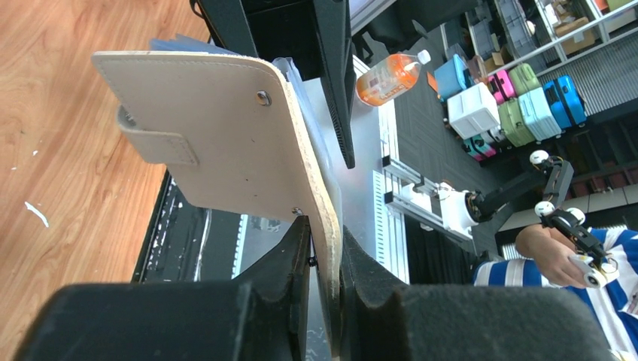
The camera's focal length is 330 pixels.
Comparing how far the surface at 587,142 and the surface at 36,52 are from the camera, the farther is the surface at 587,142.
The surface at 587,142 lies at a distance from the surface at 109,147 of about 5104mm.
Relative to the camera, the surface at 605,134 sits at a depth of 3905mm.
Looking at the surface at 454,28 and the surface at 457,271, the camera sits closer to the surface at 457,271.
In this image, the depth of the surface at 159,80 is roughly 112mm.
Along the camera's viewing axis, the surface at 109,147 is 420mm out.
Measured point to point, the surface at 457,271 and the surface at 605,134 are 4225mm apart.
